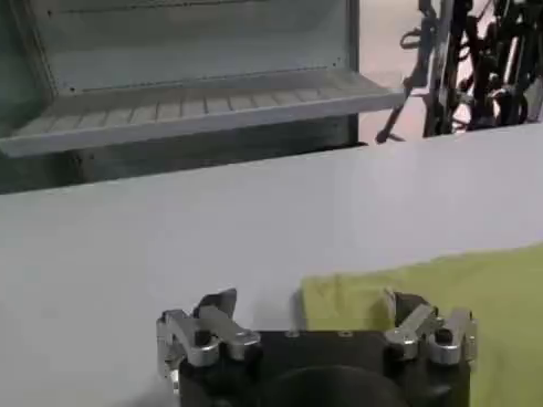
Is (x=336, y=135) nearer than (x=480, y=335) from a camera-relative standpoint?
No

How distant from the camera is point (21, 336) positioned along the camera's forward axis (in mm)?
221

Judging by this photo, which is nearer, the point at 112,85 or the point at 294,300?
the point at 294,300

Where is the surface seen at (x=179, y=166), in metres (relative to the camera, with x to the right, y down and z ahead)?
(-0.295, -0.119, 1.198)

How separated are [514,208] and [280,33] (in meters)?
0.98

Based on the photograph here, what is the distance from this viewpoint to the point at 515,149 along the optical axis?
0.41m

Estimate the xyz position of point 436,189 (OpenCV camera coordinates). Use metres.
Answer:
(0.157, -0.013, 0.339)

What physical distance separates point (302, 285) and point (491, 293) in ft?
0.39

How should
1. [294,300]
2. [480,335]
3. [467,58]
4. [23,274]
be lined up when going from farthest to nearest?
1. [467,58]
2. [23,274]
3. [294,300]
4. [480,335]

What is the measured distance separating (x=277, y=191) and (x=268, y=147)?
2.944 feet

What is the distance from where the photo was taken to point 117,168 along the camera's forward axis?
116.3cm

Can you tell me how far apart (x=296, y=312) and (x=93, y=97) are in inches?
40.16

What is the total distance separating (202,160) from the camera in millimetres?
1205

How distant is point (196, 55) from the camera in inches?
43.12

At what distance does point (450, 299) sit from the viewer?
21.9 cm

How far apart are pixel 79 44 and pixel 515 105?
131.4cm

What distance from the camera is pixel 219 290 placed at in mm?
243

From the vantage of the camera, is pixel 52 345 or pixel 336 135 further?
pixel 336 135

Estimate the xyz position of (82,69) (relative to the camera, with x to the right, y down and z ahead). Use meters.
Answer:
(-0.530, -0.377, 1.051)

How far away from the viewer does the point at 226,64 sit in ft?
3.69

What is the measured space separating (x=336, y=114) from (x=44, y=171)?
32.44 inches

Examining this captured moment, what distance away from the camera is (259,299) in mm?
233

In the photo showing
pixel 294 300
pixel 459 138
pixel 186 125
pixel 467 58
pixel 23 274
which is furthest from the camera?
pixel 467 58
